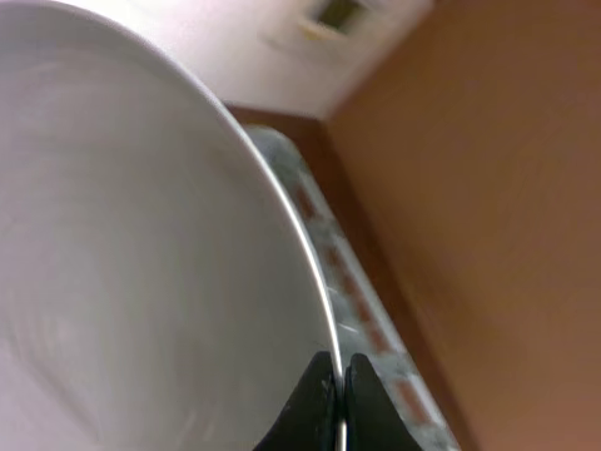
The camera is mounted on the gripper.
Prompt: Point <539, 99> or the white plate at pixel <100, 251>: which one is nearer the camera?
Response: the white plate at pixel <100, 251>

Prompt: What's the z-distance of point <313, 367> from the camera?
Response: approx. 8.3 cm

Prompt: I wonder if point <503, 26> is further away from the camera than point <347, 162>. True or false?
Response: false

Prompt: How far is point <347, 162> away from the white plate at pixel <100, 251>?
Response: approx. 68.0 cm

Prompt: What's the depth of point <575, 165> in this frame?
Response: approx. 48.2 cm

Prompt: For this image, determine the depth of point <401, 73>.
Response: approx. 68.2 cm

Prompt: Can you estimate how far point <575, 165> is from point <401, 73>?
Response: approx. 32.3 cm

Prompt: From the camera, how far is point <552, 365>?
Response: approx. 47.1 cm

